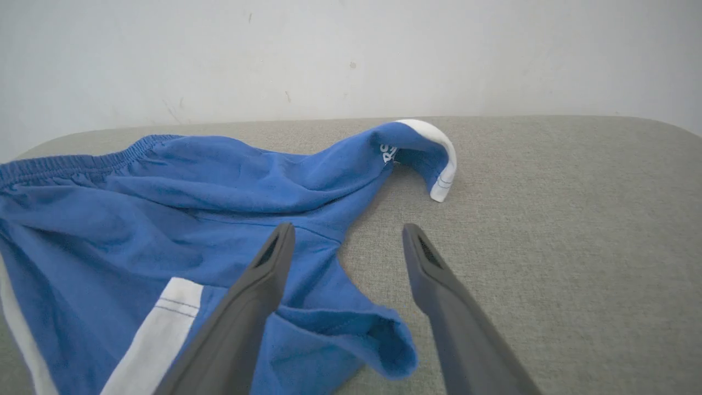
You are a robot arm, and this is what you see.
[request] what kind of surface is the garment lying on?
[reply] a flat grey-beige textured surface
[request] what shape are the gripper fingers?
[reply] They're long and narrow, tapering to rounded tips.
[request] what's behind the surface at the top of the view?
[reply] a plain whitish wall
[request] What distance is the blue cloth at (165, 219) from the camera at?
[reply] I'd say 20.5 cm.
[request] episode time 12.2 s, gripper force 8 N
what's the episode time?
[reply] 12.2 s
